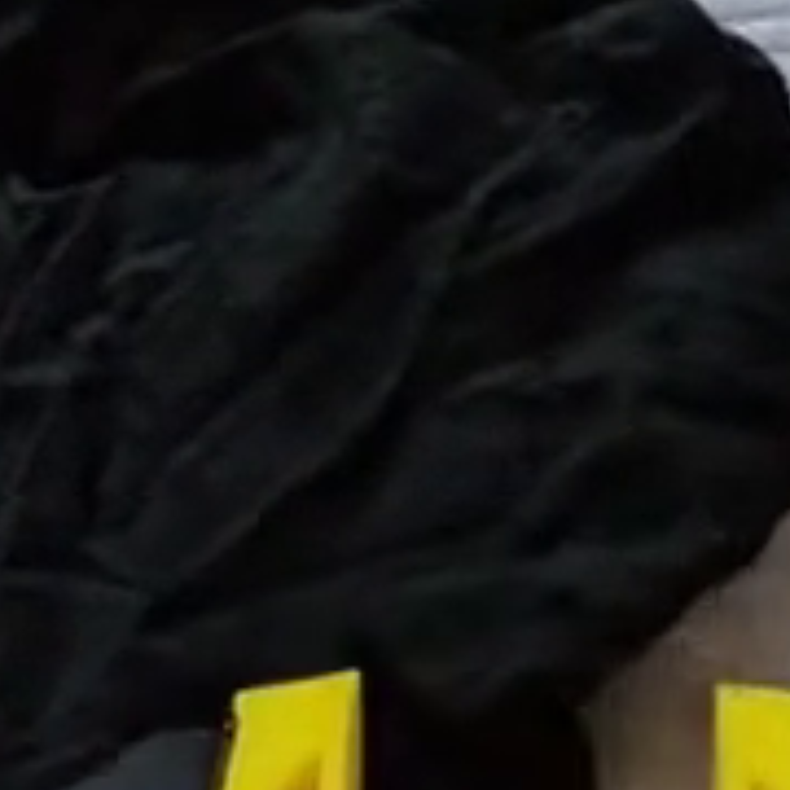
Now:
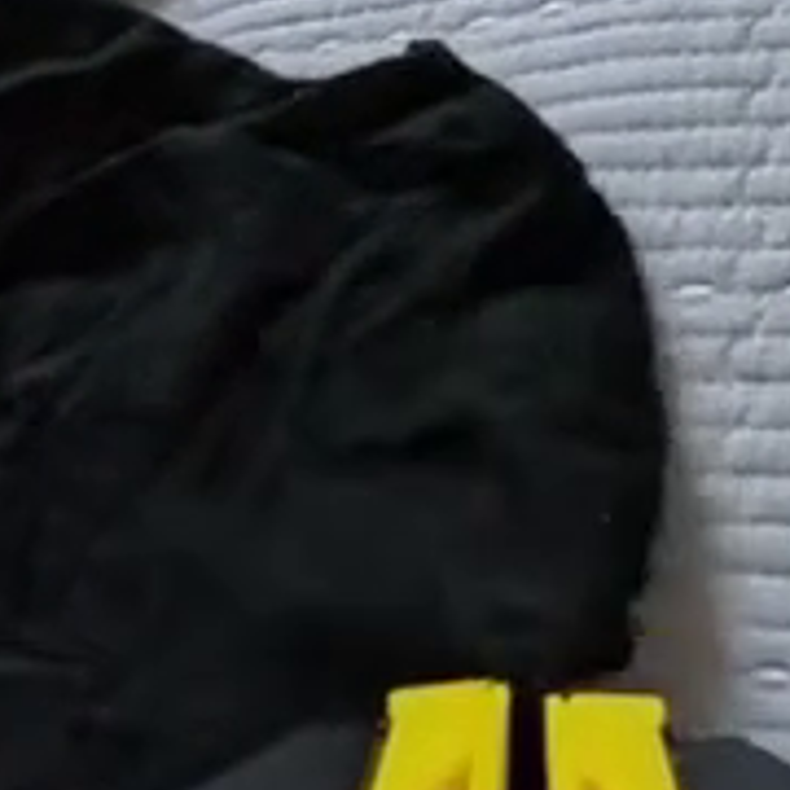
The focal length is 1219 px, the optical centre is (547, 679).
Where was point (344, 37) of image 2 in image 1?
out of view
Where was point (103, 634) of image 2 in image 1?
[189, 563]
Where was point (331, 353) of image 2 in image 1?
[475, 271]
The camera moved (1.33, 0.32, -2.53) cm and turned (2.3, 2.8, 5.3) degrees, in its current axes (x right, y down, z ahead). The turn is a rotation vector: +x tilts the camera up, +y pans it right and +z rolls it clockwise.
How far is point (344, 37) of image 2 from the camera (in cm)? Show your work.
Match in image 1: out of view, so can't triangulate
Depth by eye ~ 25.7 cm
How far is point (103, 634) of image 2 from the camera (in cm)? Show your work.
Match in image 1: (189, 563)
Lens distortion: too large to triangulate
Depth by eye ~ 24.0 cm
